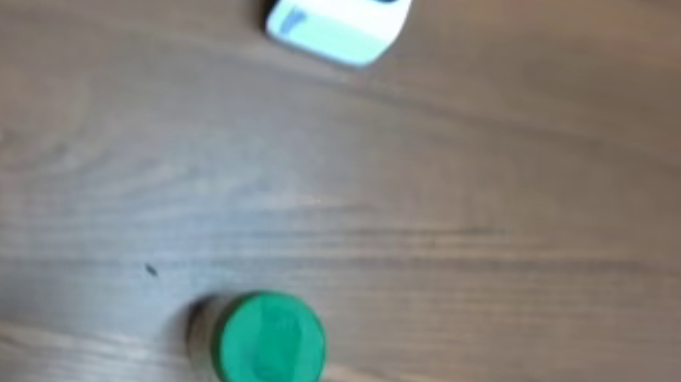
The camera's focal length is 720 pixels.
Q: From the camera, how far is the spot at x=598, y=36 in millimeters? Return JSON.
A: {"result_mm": 671}
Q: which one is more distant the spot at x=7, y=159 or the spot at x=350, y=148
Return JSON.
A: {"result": "spot at x=350, y=148"}
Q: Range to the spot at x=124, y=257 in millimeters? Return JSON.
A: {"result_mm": 468}
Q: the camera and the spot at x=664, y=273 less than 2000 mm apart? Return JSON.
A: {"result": true}
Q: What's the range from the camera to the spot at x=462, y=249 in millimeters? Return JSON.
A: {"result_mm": 578}
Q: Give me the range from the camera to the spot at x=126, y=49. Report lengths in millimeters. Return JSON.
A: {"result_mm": 488}
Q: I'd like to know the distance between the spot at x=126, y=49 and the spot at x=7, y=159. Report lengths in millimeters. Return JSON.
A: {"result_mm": 112}
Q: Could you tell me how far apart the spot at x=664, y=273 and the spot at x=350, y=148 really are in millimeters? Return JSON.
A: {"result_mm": 313}
